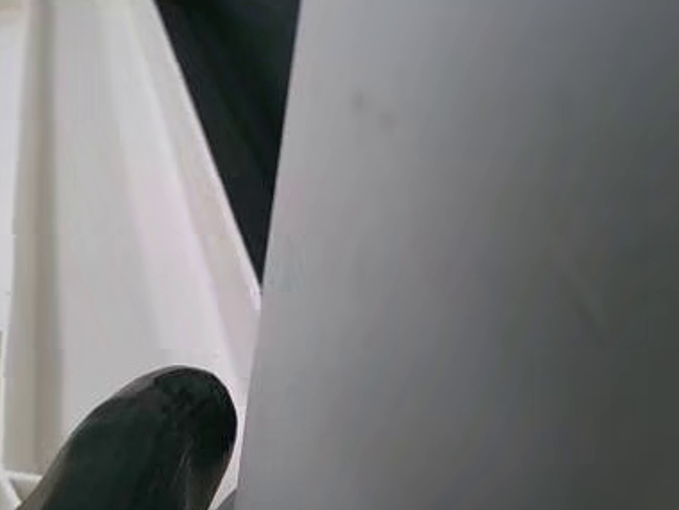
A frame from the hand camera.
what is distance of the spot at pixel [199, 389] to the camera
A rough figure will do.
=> 8 centimeters
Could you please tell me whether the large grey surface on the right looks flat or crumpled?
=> The large grey surface looks flat.
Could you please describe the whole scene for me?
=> This is a blurry close-up in which a plain grey surface fills most of the right side. On the left is a whitish surface with soft vertical shading, and a dark wedge shows between the two at the top. A dark, rounded tip, probably a gripper finger, reaches in from the lower left.
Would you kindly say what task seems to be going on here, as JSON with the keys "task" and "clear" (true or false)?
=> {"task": "unknown; the view is too close up to tell", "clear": false}
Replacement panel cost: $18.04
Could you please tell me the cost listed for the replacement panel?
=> It's $18.04.
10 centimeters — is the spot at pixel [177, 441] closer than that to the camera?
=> Yes
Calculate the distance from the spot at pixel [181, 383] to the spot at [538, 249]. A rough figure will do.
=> 5 centimeters
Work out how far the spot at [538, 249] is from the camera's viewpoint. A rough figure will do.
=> 5 centimeters
